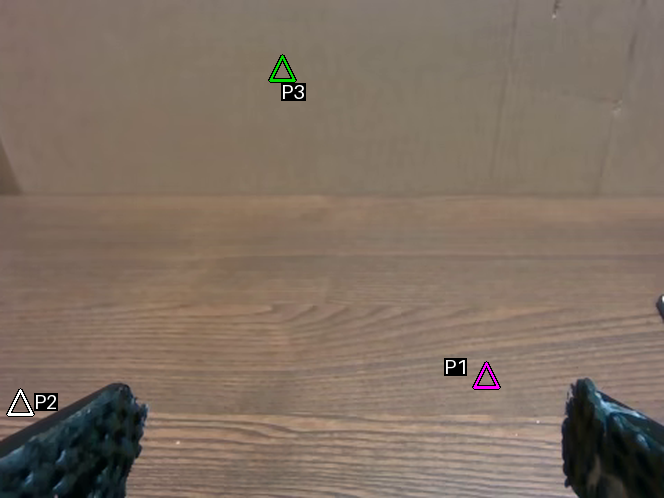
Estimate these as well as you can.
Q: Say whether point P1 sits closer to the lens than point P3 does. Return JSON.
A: {"result": true}
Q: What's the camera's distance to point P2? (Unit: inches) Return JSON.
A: {"result_in": 12.8}
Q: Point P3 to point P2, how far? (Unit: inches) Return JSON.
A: {"result_in": 17.0}
